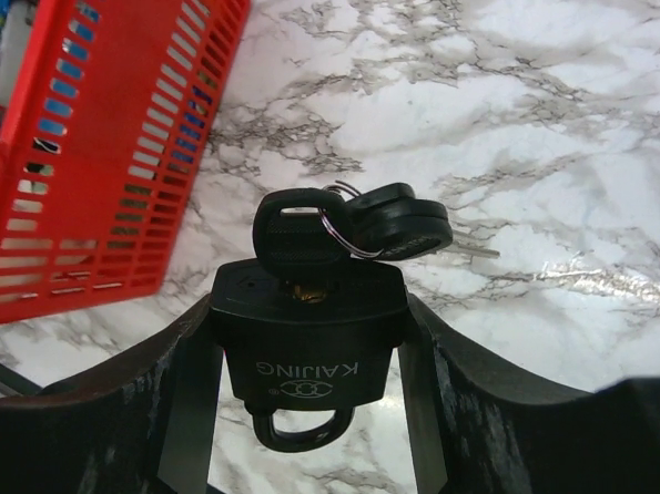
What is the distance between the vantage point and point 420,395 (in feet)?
0.347

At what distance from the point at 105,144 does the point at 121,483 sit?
1.248ft

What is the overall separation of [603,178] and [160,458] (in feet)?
1.312

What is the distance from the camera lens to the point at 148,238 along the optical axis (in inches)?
18.67

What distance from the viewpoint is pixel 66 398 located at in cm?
6.6

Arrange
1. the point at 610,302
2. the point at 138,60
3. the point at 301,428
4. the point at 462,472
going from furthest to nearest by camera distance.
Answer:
the point at 301,428
the point at 138,60
the point at 610,302
the point at 462,472

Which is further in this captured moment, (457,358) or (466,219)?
(466,219)

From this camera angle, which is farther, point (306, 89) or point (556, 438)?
point (306, 89)

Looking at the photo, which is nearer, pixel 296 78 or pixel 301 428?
pixel 301 428

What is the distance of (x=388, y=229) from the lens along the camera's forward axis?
123mm

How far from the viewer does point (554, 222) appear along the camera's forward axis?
377 millimetres

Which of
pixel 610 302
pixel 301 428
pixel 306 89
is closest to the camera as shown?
pixel 610 302

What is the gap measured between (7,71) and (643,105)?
570 millimetres

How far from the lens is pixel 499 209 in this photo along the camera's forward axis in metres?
0.395

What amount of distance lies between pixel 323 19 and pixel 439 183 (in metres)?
0.233

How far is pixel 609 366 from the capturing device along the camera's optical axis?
0.352 m

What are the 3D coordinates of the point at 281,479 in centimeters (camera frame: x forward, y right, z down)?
(45.2, -5.1, 24.2)

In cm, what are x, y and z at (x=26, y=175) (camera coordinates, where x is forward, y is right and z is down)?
(32.6, -23.0, -5.4)

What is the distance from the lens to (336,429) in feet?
0.592

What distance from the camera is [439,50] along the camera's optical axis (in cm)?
42.9

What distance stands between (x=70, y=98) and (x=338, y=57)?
266 millimetres

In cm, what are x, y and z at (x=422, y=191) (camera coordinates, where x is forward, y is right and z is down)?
(42.3, 8.9, -5.4)

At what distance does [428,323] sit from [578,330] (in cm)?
31.5
